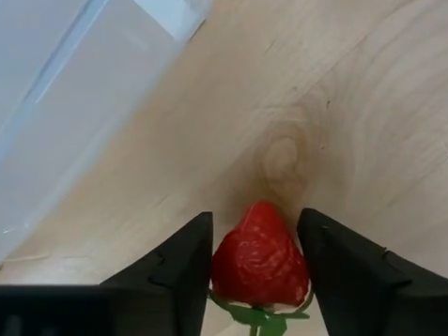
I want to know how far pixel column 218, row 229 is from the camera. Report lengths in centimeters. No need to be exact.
Roughly 11 cm.
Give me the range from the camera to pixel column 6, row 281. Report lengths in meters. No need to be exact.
Estimated at 0.14 m.
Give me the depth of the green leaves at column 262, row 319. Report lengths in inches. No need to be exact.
Somewhere near 4 in.
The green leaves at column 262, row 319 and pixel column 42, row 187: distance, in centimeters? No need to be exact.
Around 11 cm.
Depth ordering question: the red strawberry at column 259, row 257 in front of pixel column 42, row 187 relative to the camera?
yes
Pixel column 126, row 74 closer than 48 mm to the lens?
no
